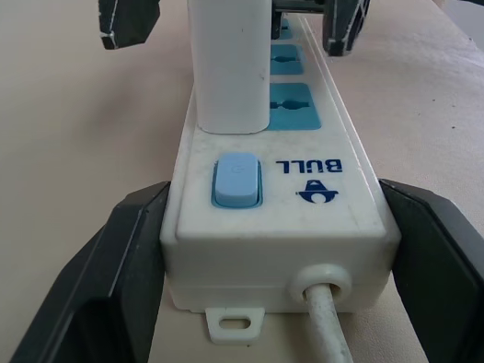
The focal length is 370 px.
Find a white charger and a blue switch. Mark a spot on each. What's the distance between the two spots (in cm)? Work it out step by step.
White charger: pixel (229, 40), depth ≈ 9.7 cm
Blue switch: pixel (235, 180), depth ≈ 9.5 cm
Gap in the image plane ≈ 3.7 cm
Depth gap = 9.7 - 9.5 = 0.2 cm
Total distance = sqrt(gap in the image plane^2 + depth gap^2) = sqrt(3.7^2 + 0.2^2) = 3.7 cm
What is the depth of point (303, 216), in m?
0.088
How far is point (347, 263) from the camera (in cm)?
8.9
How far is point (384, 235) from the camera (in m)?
0.083
